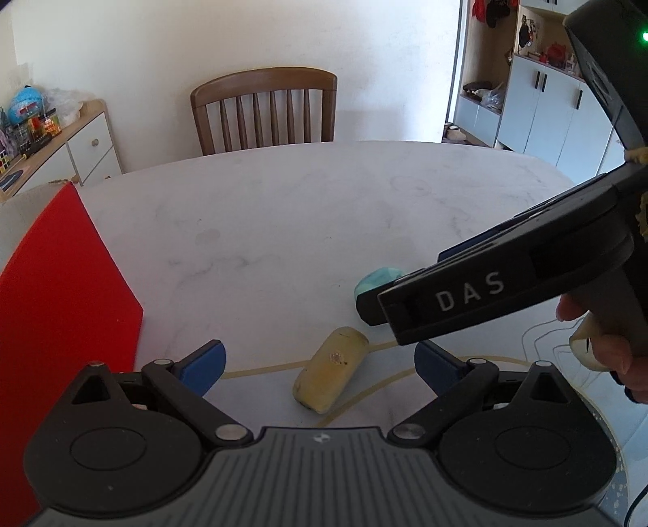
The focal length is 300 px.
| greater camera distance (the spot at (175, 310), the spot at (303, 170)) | the spot at (303, 170) |
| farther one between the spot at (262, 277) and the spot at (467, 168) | the spot at (467, 168) |
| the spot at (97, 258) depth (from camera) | 13.5 centimeters |
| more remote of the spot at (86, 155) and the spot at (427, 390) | the spot at (86, 155) |
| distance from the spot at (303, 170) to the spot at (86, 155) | 74.3 centimeters |
